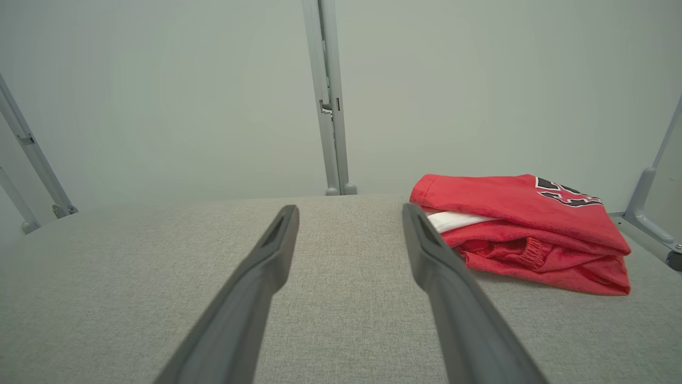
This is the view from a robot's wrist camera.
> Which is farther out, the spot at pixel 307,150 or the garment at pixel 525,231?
The spot at pixel 307,150.
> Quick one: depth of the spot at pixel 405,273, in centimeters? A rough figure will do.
28 centimeters.
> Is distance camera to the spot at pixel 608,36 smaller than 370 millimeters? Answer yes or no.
No.
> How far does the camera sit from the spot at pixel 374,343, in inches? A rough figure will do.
9 inches.
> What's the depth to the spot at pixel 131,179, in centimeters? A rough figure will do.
82 centimeters.
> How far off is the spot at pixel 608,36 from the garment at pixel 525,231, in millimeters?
717 millimeters.
